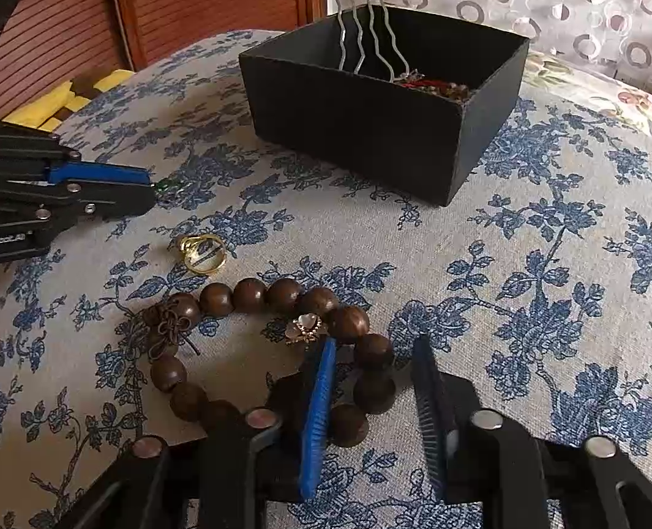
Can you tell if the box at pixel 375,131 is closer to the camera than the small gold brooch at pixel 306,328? no
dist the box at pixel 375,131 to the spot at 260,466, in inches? 5.5 inches
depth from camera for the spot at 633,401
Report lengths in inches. 3.9 inches
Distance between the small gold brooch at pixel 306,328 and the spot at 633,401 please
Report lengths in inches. 5.1 inches
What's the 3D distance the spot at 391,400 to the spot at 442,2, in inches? 86.2 inches
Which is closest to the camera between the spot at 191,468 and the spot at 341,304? the spot at 191,468
